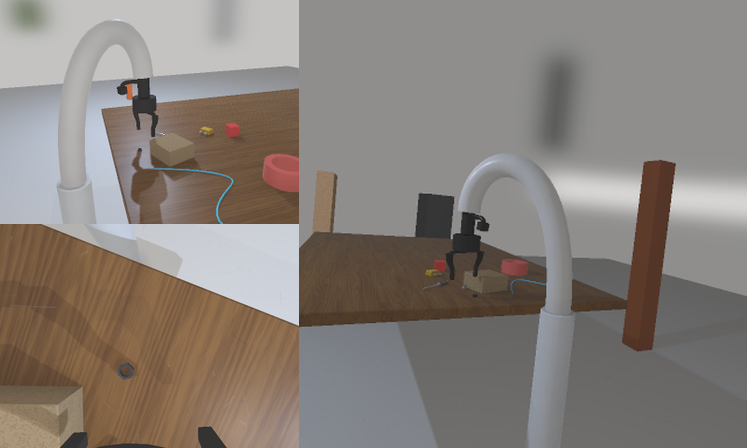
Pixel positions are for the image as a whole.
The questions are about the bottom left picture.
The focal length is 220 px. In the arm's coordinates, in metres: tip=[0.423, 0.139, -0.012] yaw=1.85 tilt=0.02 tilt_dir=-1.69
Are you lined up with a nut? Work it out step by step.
Nut: at (123, 376)
Where the gripper would land: (147, 410)
Error right in the image ≈ -0.018 m
Error up in the image ≈ 0.034 m
Image right, in the arm's axes = (cos(yaw), sin(yaw)) = (cos(1.85), sin(1.85)) = (-0.276, 0.961)
Image up, in the arm's axes = (-sin(yaw), cos(yaw)) = (-0.961, -0.276)
Move = error right × image right + error up × image up = -0.018 × (-0.276, 0.961) + 0.034 × (-0.961, -0.276) = (-0.028, -0.027) m
Target = tip + move = (0.423, 0.139) + (-0.028, -0.027) = (0.395, 0.112) m
Length of the move = √((-0.028)² + (-0.027)²) = 0.039 m
Lined up (within 0.02 m)? 0.039 ≥ 0.02, so no
